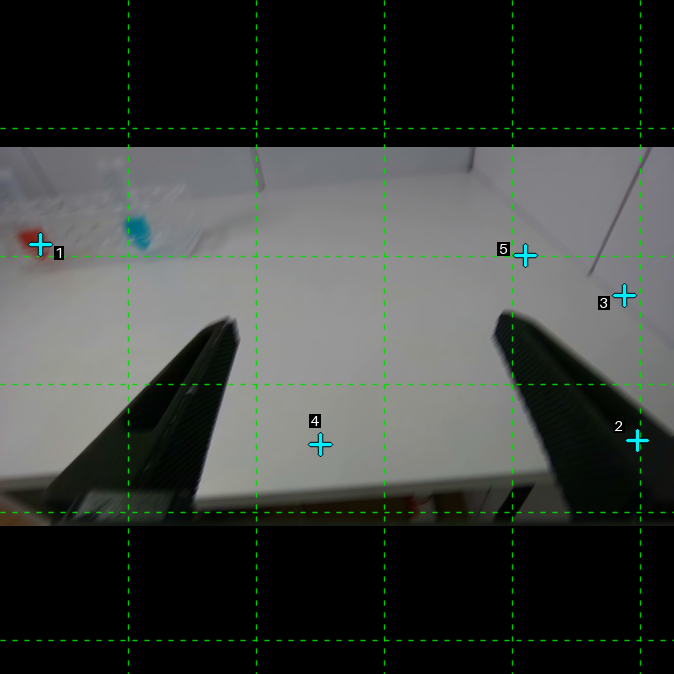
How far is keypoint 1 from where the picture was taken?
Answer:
Roughly 0.473 m from the viewpoint.
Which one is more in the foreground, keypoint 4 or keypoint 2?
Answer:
Looks like keypoint 2.
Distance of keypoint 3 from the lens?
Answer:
Around 0.351 m.
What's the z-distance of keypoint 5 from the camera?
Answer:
About 0.441 m from the camera.
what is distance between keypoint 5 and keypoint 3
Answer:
Straight line: 0.122 m.
